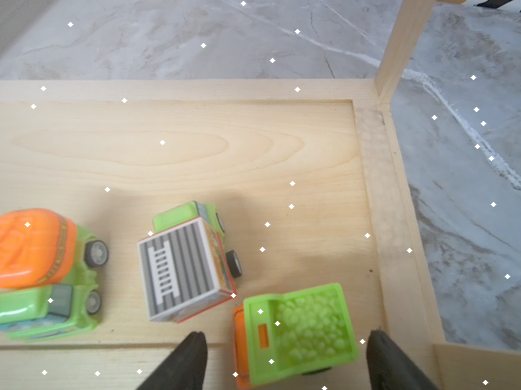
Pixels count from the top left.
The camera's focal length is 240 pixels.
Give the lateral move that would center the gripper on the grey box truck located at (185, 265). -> Left by 0.040 meters.
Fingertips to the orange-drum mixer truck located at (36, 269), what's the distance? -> Around 0.101 meters.
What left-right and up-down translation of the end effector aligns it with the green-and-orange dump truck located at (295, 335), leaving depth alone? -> Right by 0.002 meters; up by 0.004 meters.
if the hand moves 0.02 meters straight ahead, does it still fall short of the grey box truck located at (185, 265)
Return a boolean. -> False
